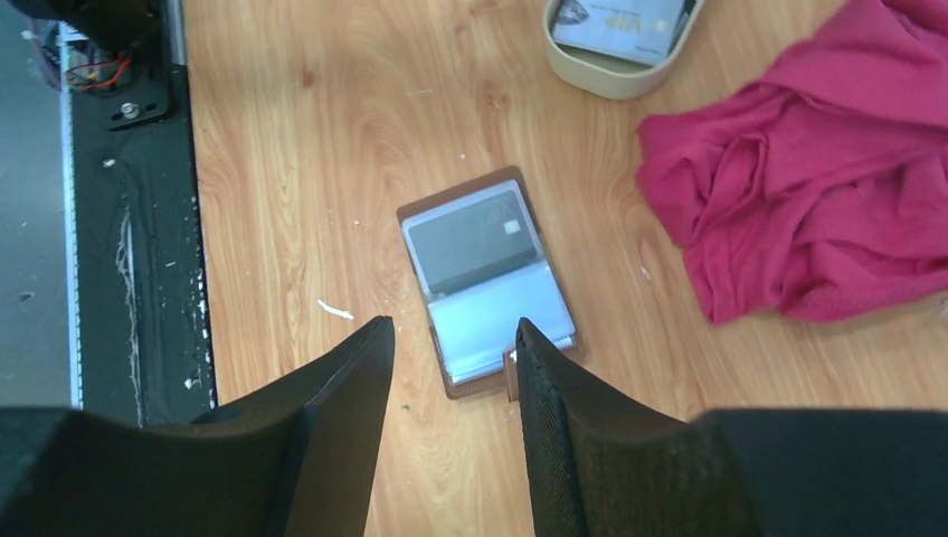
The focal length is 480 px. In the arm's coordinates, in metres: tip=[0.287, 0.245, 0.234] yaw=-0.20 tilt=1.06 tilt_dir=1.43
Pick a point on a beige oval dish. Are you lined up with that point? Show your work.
Beige oval dish: pixel (617, 78)
Going straight down, the gripper lands at: (493, 346)
Error right in the image ≈ 0.093 m
Error up in the image ≈ 0.190 m
Image right, in the arm's axes = (cos(yaw), sin(yaw)) = (cos(-0.20), sin(-0.20)) = (0.980, -0.199)
Image up, in the arm's axes = (-sin(yaw), cos(yaw)) = (0.199, 0.980)
Move = error right · image right + error up · image up = 0.093 · (0.980, -0.199) + 0.190 · (0.199, 0.980) = (0.129, 0.168) m
Goal = tip + move = (0.287, 0.245) + (0.129, 0.168) = (0.416, 0.413) m
Distance to move = √(0.129² + 0.168²) = 0.212 m
Lined up (within 0.02 m)? 0.212 ≥ 0.02, so no
